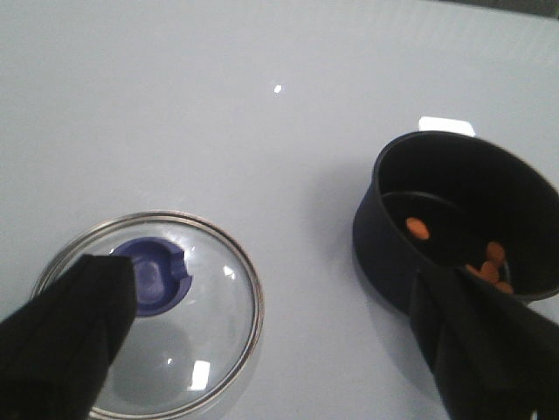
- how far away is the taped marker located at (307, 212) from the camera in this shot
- This image doesn't seem to have a taped marker in it.
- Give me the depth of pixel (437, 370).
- 93 millimetres
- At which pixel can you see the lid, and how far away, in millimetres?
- (149, 336), 324 millimetres
